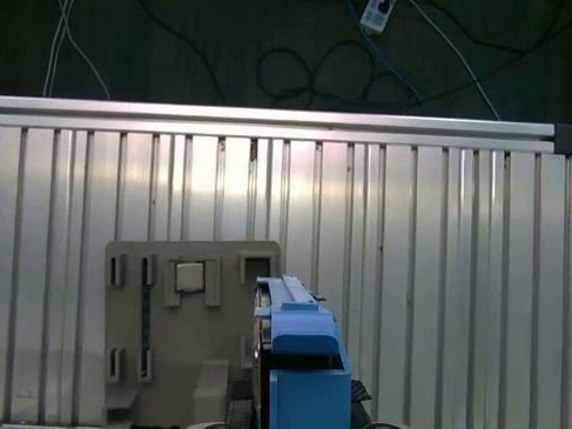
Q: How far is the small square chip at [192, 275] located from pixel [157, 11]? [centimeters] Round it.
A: Somewhere around 115 centimeters.
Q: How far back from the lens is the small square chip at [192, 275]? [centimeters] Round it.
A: Roughly 54 centimeters.
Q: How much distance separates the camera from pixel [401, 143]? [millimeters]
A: 590 millimeters or so.
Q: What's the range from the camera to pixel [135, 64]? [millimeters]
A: That's 1406 millimeters.
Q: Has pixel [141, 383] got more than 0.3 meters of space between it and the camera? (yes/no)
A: Yes.
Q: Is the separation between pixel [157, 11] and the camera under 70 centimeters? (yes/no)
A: No.
